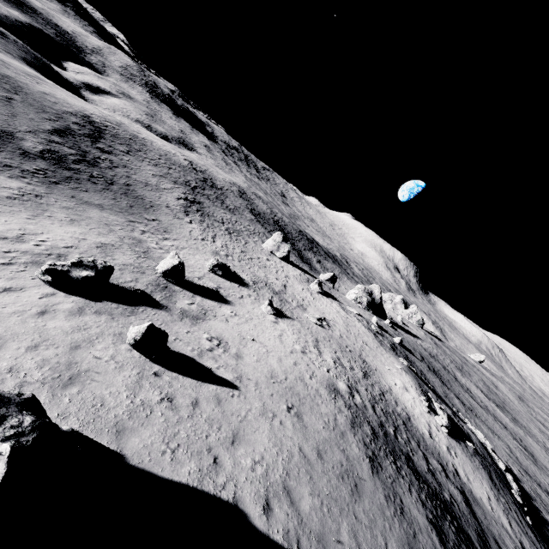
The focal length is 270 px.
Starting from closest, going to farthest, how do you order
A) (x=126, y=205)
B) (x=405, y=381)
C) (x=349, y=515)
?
(x=349, y=515) → (x=405, y=381) → (x=126, y=205)

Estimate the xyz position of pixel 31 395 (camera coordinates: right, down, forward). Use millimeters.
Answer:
(-4997, 2477, 5641)

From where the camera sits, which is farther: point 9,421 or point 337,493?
point 337,493

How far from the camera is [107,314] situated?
13531 millimetres

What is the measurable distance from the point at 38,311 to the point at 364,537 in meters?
15.1

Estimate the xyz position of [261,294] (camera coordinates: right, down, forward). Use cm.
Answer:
(-156, 236, 3216)

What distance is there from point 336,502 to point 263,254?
149 ft

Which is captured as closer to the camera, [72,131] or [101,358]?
[101,358]

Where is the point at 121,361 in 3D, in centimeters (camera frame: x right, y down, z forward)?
(-602, 342, 1079)

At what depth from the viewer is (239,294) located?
2838 centimetres

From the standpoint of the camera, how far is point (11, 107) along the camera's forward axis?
33.7 metres

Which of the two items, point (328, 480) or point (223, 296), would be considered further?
point (223, 296)

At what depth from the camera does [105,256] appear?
20.4 metres

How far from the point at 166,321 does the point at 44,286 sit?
19.5ft

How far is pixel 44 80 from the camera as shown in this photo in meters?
58.0

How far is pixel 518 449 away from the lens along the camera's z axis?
47.5m

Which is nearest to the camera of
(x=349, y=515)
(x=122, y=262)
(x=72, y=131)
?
(x=349, y=515)

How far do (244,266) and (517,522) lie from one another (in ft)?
120

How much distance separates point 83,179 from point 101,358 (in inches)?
1201

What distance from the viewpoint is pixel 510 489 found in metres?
26.5

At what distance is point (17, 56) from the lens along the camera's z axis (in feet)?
252

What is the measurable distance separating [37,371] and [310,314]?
27.9 m

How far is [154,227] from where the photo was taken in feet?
117
